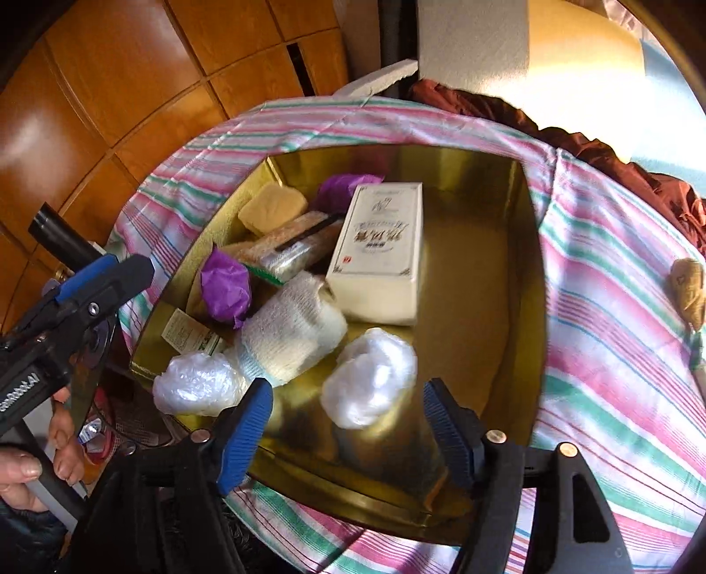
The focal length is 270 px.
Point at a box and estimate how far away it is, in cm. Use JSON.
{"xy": [373, 272], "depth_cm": 14.9}
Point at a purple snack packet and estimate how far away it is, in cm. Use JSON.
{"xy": [224, 276], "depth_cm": 16.5}
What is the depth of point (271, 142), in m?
0.407
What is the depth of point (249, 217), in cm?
24.1
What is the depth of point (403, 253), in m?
0.151
